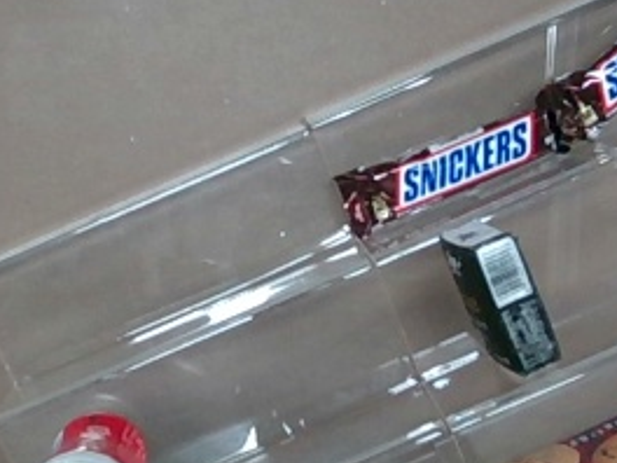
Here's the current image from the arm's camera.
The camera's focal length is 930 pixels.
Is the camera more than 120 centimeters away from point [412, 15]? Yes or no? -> No
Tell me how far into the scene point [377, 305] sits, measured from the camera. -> About 59 centimeters
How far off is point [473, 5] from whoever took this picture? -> About 58 centimeters
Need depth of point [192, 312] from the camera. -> About 58 centimeters
